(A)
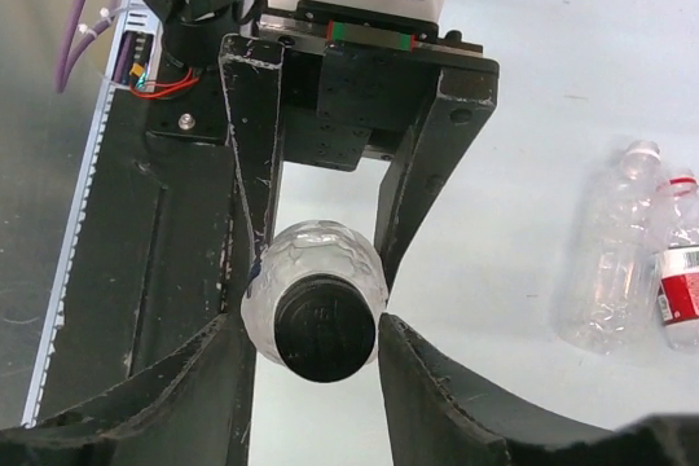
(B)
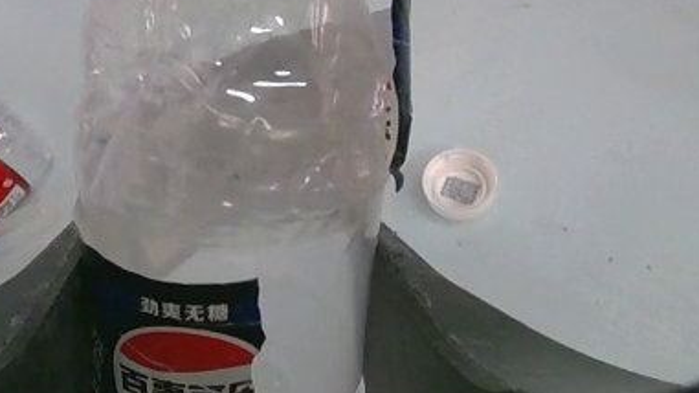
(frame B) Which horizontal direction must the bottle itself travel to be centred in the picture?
right

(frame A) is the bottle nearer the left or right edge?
right

